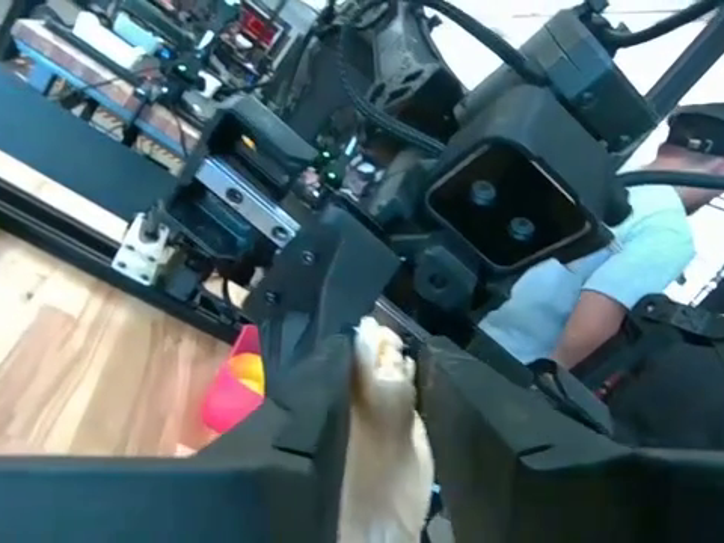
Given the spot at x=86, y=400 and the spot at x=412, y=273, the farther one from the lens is the spot at x=86, y=400.
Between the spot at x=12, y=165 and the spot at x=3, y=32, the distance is 2720 mm.
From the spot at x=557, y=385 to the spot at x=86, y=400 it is 402 mm.
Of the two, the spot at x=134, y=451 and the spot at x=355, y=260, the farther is the spot at x=134, y=451.
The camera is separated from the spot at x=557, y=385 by 180 mm.
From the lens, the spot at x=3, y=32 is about 2596 mm away.
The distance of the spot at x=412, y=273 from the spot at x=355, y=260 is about 34 mm.
